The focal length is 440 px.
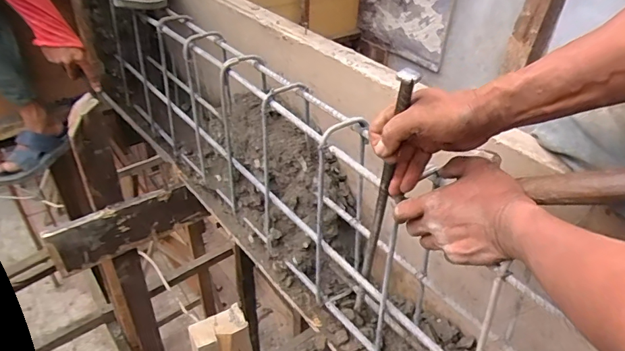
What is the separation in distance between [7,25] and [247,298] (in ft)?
6.01

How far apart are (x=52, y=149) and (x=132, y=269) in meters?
0.39

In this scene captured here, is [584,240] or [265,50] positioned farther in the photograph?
[265,50]

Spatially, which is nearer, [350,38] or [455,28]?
[455,28]

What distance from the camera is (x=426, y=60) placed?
65.33 inches

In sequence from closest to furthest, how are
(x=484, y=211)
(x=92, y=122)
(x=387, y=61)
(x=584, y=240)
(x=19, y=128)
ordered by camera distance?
(x=584, y=240)
(x=484, y=211)
(x=92, y=122)
(x=19, y=128)
(x=387, y=61)

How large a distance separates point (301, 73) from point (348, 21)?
3.536 ft

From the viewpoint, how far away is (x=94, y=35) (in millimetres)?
1201

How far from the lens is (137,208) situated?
1.05 meters

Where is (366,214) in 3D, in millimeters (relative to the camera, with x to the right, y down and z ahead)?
(98, 70, 794)

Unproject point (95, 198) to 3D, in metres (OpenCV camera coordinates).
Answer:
(-0.481, 0.050, 0.978)

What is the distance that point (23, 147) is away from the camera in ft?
3.74

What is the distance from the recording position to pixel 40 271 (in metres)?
2.25

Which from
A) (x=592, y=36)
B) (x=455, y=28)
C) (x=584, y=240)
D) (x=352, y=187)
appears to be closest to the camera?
(x=584, y=240)

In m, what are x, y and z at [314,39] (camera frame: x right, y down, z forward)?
(0.003, -0.245, 0.794)

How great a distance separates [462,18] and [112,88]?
44.34 inches

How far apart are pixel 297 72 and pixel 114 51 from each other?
0.70 metres

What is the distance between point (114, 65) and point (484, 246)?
1195 mm

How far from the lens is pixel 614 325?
0.765 feet

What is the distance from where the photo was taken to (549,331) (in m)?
0.59

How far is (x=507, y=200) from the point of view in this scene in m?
0.42

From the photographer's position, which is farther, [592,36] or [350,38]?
[350,38]

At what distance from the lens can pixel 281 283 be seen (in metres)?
0.85
